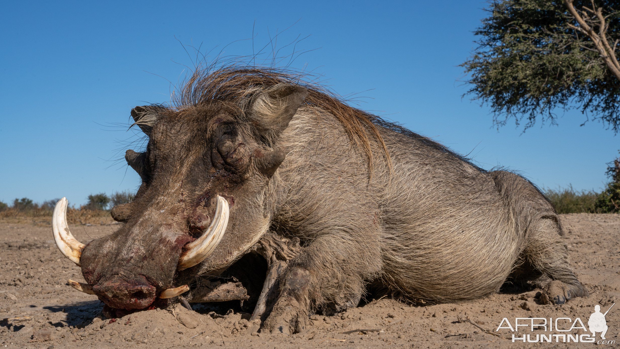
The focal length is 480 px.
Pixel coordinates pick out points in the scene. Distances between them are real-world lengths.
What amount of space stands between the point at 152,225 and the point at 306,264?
0.98 metres

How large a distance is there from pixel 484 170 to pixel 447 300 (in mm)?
1419

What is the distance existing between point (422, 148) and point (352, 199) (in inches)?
41.2

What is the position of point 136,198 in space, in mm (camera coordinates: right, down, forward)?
(-1119, 154, 3094)

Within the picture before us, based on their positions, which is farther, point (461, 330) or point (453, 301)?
point (453, 301)

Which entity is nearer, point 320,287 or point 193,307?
point 320,287

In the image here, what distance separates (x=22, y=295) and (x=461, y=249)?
3.95m

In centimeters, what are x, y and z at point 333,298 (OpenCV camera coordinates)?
(16, 84, 324)

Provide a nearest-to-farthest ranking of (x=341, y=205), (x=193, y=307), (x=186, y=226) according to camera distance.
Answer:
(x=186, y=226) → (x=341, y=205) → (x=193, y=307)

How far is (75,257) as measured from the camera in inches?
105

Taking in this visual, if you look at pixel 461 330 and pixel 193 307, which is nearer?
pixel 461 330

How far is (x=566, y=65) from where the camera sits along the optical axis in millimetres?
14203

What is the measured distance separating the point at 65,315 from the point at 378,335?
2390mm

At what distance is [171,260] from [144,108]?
60.6 inches

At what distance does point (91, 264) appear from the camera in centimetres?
251

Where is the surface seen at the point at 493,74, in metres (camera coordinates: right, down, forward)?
(5.64, -3.06, 14.77)

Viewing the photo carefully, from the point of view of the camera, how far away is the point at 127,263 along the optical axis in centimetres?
247

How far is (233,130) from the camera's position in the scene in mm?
3057

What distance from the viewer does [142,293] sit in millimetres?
2494

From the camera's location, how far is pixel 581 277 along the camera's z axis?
4855 mm

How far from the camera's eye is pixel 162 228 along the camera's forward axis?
8.63 feet

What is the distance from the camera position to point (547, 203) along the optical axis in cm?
449

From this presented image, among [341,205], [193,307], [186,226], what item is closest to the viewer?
[186,226]
